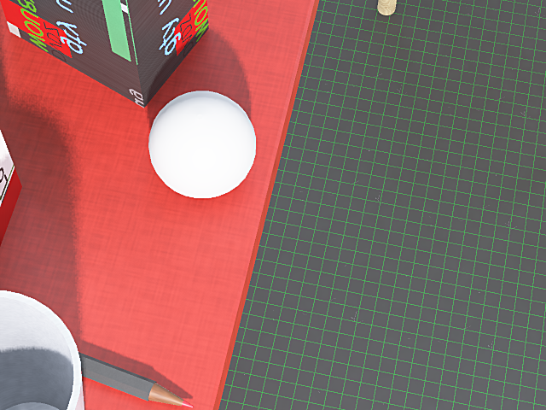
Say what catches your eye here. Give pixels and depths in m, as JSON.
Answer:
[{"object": "ball", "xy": [202, 144], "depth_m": 0.589}]

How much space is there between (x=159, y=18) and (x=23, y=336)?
0.630 ft

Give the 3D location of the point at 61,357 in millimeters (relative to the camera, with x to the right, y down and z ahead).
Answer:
(-92, 66, 509)

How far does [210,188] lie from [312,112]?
115.2cm

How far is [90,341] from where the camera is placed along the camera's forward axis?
59.7 cm

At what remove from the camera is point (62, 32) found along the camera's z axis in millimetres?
643

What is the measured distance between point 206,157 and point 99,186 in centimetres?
7.9

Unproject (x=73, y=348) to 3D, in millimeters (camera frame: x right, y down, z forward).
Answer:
(-82, 59, 479)

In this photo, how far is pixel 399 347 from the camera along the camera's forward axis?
157.6 centimetres

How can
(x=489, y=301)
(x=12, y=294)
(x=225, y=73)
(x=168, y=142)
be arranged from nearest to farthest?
(x=12, y=294)
(x=168, y=142)
(x=225, y=73)
(x=489, y=301)

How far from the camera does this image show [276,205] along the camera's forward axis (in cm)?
167.2

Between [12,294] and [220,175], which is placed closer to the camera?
[12,294]

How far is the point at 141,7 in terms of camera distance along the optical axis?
1.938ft

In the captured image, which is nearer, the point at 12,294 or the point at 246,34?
the point at 12,294

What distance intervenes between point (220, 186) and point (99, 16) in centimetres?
10.7

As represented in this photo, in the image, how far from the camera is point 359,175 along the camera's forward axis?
5.562 ft

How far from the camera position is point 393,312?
1599 mm

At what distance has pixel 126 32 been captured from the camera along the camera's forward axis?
599 millimetres
